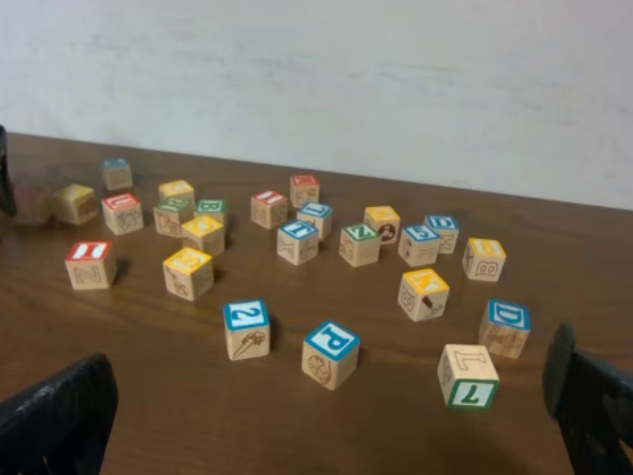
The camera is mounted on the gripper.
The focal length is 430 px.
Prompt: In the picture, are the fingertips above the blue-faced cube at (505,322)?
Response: no

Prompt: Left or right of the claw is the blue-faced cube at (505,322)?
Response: right

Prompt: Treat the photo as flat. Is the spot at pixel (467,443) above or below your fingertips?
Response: below

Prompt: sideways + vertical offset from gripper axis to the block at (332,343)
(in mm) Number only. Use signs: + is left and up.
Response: (-3, -117)

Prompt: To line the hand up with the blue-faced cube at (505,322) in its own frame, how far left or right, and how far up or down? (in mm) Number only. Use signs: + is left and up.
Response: (-135, -124)

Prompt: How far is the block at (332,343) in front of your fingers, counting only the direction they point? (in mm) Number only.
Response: 164

